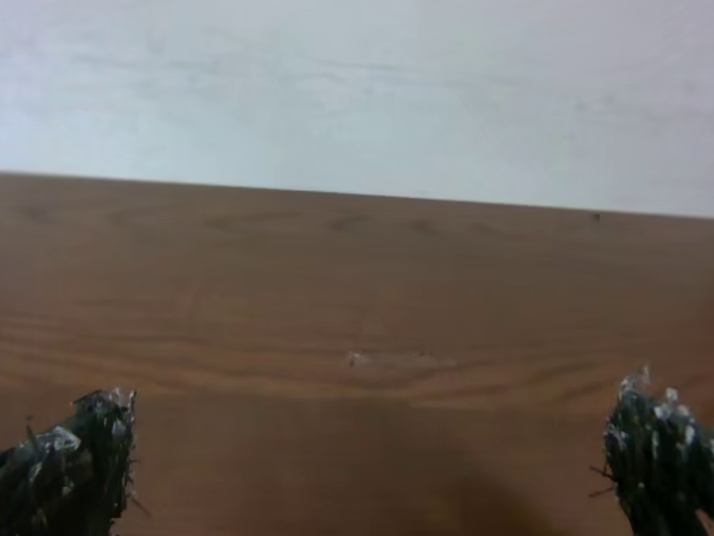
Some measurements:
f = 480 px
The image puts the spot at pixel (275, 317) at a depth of thirty-nine centimetres.
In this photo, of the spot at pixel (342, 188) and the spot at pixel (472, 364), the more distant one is the spot at pixel (342, 188).
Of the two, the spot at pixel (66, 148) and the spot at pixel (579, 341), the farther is the spot at pixel (66, 148).
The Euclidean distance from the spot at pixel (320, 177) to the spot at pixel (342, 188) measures three centimetres.
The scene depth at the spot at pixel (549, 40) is fifty-three centimetres.
